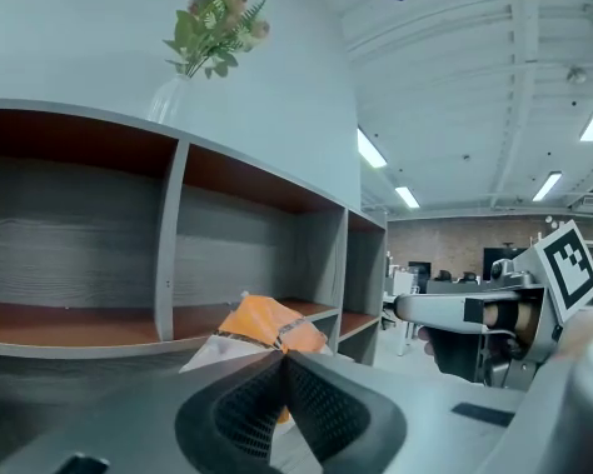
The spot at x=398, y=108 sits 1.89 meters from the camera.
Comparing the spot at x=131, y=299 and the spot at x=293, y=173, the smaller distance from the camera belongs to the spot at x=131, y=299.
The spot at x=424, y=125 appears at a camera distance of 2.06 meters.
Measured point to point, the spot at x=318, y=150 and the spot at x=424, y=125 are 2.51 meters apart.
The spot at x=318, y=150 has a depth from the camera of 0.56 meters.
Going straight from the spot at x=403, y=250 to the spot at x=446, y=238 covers 1.16 meters.
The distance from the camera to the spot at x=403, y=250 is 4.87 meters.
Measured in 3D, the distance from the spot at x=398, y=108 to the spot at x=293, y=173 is 2.30 meters.
